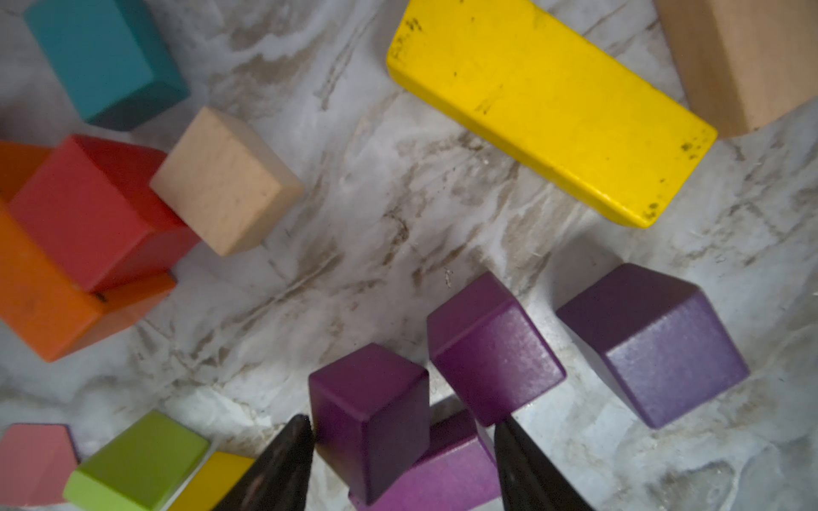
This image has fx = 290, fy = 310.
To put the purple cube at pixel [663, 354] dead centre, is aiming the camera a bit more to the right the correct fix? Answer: yes
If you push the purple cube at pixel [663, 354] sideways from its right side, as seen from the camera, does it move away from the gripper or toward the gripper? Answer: toward the gripper
